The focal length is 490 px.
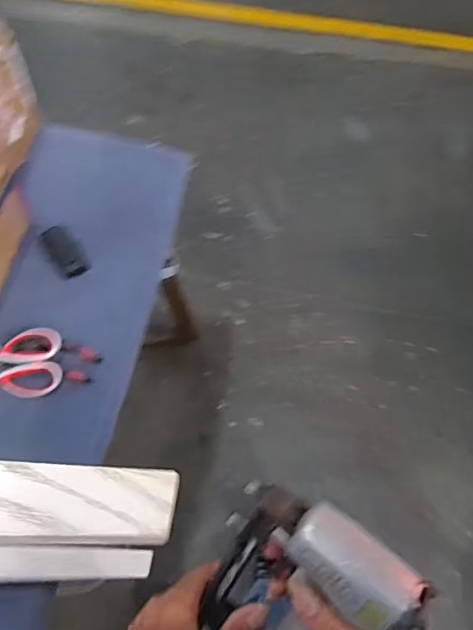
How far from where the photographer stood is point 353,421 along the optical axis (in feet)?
4.992

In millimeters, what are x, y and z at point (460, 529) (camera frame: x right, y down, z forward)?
(592, 583, 1422)

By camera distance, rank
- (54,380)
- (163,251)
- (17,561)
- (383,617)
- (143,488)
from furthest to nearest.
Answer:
1. (163,251)
2. (54,380)
3. (17,561)
4. (383,617)
5. (143,488)

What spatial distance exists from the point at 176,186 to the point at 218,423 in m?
0.809

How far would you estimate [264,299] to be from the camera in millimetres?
1727

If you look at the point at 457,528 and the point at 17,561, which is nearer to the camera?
the point at 17,561

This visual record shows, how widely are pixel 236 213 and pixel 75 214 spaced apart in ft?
4.045

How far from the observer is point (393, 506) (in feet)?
4.642

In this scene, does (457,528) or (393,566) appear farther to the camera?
(457,528)

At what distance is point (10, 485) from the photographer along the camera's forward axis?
0.718ft

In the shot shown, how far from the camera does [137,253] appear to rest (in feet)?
2.853

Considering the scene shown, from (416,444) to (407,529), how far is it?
26.9 cm

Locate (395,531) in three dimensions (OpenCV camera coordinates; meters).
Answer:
(0.413, 0.582, 1.386)

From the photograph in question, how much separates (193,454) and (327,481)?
0.390m

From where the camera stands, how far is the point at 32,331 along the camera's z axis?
749mm

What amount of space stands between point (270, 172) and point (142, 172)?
4.130 ft

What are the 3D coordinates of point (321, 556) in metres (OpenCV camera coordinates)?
(0.056, 0.169, 0.354)

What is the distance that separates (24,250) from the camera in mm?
847

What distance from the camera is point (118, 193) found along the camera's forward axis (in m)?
0.882

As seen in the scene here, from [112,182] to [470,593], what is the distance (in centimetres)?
135.8

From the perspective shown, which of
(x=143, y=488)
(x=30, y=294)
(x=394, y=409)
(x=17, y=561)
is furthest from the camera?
(x=394, y=409)

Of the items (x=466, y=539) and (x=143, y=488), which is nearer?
(x=143, y=488)

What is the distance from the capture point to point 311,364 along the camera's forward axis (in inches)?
64.14
